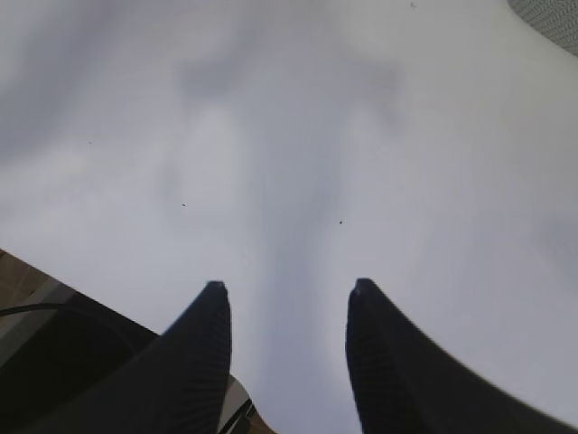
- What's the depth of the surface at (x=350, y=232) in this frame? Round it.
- Around 36 cm.
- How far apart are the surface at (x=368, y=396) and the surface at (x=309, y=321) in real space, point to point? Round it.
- Around 27 cm.
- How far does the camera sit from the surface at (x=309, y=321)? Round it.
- Around 36 cm.
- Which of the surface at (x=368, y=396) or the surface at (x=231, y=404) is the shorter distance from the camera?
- The surface at (x=368, y=396).
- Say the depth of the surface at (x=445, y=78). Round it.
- Around 36 cm.
